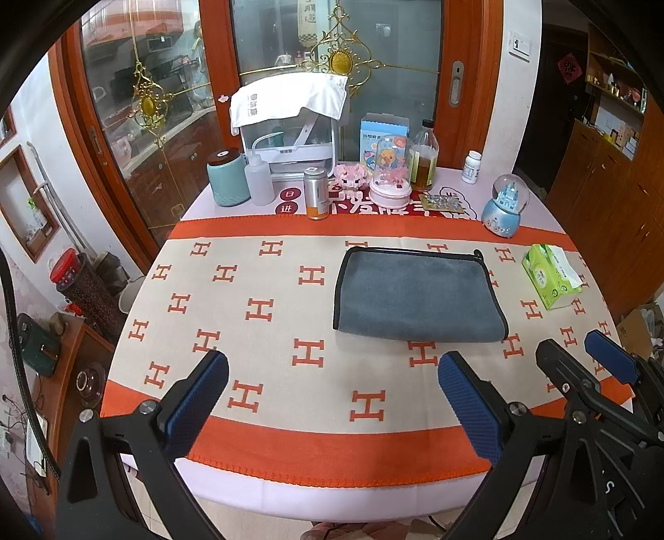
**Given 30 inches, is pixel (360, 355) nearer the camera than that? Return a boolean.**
true

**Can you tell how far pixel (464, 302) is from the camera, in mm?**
398 millimetres

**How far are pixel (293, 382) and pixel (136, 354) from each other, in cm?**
31.0 centimetres

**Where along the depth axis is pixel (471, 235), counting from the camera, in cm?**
52.6 centimetres

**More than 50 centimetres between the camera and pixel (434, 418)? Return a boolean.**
false

